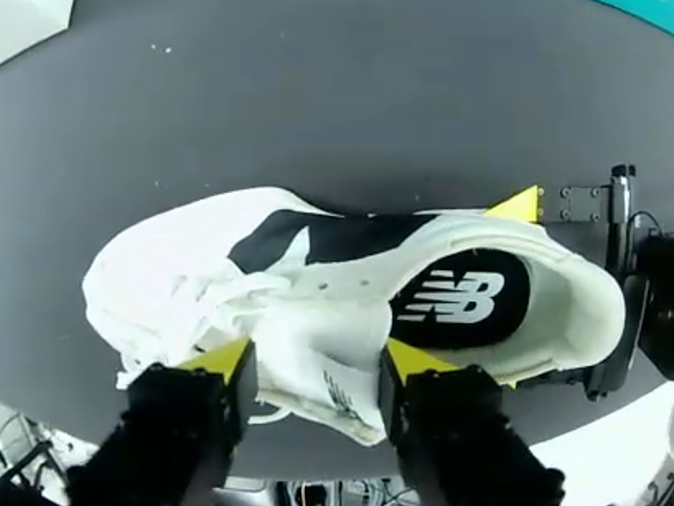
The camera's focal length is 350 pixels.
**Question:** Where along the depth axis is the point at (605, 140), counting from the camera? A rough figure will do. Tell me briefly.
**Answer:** Looks like 21 cm.

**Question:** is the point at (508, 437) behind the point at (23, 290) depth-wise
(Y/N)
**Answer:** N

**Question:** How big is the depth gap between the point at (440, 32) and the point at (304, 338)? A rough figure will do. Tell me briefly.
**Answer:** Roughly 8 cm farther from the camera.

